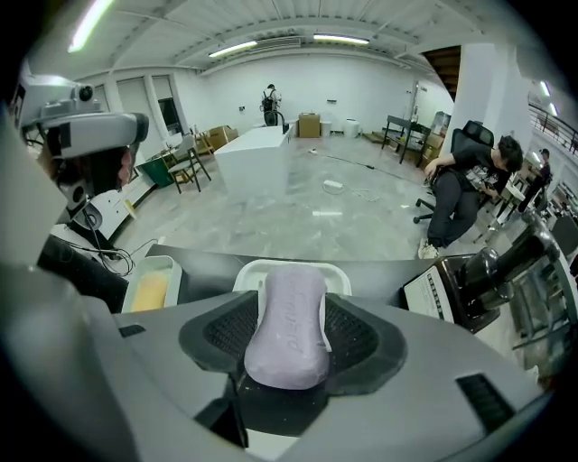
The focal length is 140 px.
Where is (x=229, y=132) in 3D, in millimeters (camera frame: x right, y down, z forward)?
(-1711, -2621, 3201)

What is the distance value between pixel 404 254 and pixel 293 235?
38.05 inches

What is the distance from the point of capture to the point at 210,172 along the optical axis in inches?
92.66

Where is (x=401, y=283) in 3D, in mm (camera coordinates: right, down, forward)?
(128, 68, 127)

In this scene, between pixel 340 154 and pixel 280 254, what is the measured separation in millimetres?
2443

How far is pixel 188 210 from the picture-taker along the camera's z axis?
1.566 m

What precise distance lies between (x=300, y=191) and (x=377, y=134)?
155.96 inches

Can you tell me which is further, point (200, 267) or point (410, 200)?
point (410, 200)

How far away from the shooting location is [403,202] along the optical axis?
1.381 m

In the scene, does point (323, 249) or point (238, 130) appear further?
point (238, 130)

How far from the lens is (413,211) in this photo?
1264 mm

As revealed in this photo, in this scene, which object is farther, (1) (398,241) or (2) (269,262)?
(1) (398,241)

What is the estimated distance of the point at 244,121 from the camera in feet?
12.597

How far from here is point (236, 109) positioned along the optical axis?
3.561 meters

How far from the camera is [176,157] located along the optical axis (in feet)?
5.526

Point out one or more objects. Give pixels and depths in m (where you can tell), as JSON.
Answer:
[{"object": "white soap dish", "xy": [336, 273], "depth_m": 0.123}, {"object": "chair", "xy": [476, 133]}]

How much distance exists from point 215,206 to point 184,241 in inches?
22.21

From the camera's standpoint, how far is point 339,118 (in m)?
3.625
